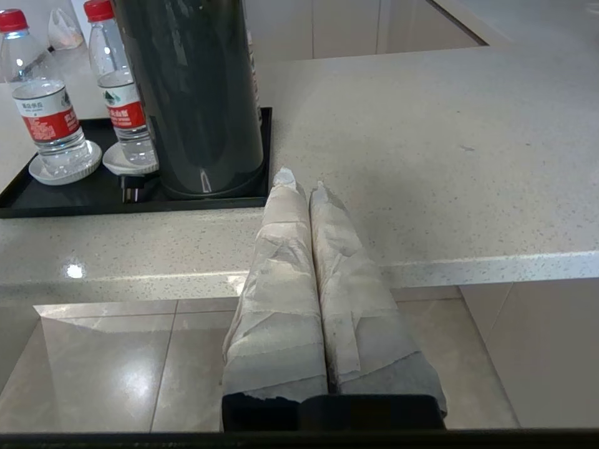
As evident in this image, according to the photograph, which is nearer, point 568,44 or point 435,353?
point 568,44

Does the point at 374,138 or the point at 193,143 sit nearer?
the point at 193,143

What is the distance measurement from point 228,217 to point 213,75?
15.8 cm

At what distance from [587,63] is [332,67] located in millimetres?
445

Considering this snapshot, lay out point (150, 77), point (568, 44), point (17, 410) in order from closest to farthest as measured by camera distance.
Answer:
point (150, 77)
point (568, 44)
point (17, 410)

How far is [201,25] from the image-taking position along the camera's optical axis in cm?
36.0

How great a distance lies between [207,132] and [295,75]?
421mm

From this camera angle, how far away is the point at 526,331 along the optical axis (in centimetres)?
106.6

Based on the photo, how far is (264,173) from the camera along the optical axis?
20.00 inches

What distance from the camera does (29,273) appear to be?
0.412m

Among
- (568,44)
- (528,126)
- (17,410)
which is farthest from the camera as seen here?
(17,410)

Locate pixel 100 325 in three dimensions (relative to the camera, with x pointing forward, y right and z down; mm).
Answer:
(1365, -703, 355)

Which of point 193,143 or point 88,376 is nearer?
point 193,143

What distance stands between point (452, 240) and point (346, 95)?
1.237 ft

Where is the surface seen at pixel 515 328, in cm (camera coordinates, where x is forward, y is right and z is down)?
(112.4, 58.2, 28.2)

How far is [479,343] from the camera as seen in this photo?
4.293ft

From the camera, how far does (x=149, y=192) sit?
508 millimetres

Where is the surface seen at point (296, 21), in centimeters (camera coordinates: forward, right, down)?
(191.7, -2.0, -96.8)

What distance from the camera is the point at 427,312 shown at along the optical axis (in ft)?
4.560

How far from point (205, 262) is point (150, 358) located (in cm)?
103.7

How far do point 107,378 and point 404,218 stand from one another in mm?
1181

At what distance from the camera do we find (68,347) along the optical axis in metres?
1.308

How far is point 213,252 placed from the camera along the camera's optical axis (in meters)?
0.421
